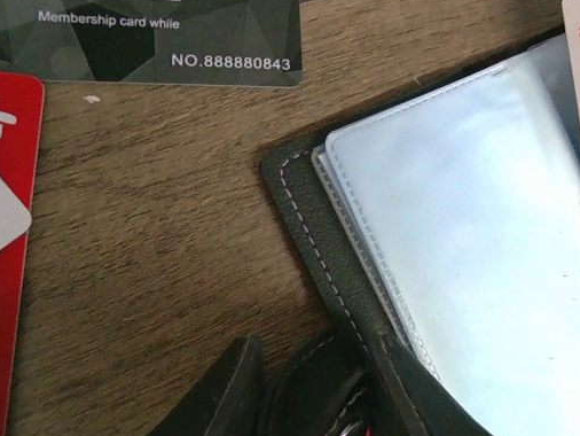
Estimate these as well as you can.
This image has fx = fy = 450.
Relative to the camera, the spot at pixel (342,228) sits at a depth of 104mm.
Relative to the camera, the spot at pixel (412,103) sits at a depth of 104mm.
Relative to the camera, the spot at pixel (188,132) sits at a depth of 101mm.
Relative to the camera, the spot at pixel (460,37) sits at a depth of 115mm.
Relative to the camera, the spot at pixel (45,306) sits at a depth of 94mm.
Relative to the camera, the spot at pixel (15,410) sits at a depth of 92mm.
